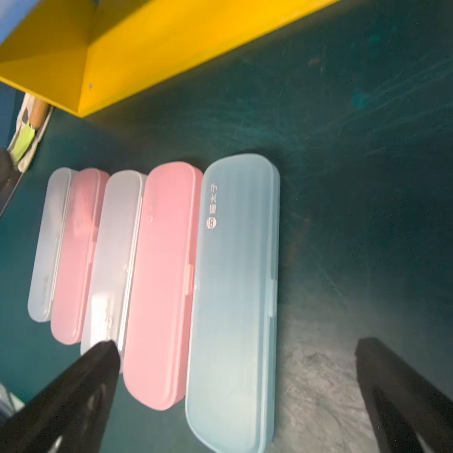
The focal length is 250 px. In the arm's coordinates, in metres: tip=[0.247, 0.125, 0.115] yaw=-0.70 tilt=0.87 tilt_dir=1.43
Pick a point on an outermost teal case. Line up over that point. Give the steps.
Outermost teal case: pixel (232, 350)
Where the gripper would land: (320, 321)
Offset right in the image ≈ -0.066 m
Offset up in the image ≈ -0.024 m
Image right, in the arm's axes = (cos(yaw), sin(yaw)) = (cos(-0.70), sin(-0.70)) = (0.765, -0.644)
Image up, in the arm's axes = (-sin(yaw), cos(yaw)) = (0.644, 0.765)
Move = offset right * image right + offset up * image up = -0.066 * (0.765, -0.644) + (-0.024) * (0.644, 0.765) = (-0.066, 0.024) m
Target = tip + move = (0.247, 0.125) + (-0.066, 0.024) = (0.181, 0.149) m
Distance to move = sqrt((-0.066)^2 + 0.024^2) = 0.070 m
Lined up already (within 0.02 m)? 0.070 >= 0.02, so no
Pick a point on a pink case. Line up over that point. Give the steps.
Pink case: pixel (162, 291)
Where the gripper would land: (320, 321)
Offset right in the image ≈ -0.149 m
Offset up in the image ≈ 0.016 m
Image right, in the arm's axes = (cos(yaw), sin(yaw)) = (cos(-0.70), sin(-0.70)) = (0.765, -0.644)
Image up, in the arm's axes = (-sin(yaw), cos(yaw)) = (0.644, 0.765)
Move = offset right * image right + offset up * image up = -0.149 * (0.765, -0.644) + 0.016 * (0.644, 0.765) = (-0.104, 0.108) m
Target = tip + move = (0.247, 0.125) + (-0.104, 0.108) = (0.143, 0.233) m
Distance to move = sqrt((-0.104)^2 + 0.108^2) = 0.150 m
Lined up already (within 0.02 m)? 0.150 >= 0.02, so no
